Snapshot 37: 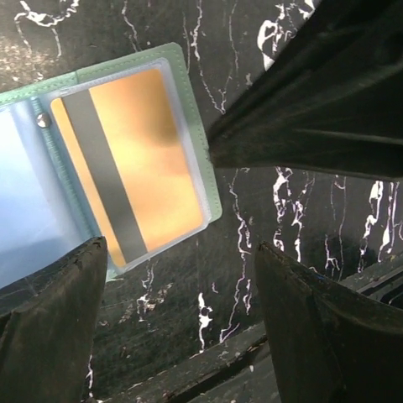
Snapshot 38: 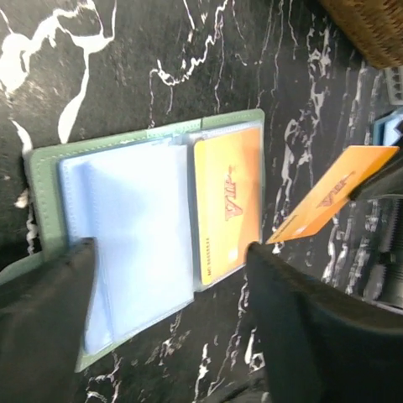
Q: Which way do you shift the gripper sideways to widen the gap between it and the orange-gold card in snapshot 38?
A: left
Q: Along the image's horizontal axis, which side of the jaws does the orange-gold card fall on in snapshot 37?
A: left
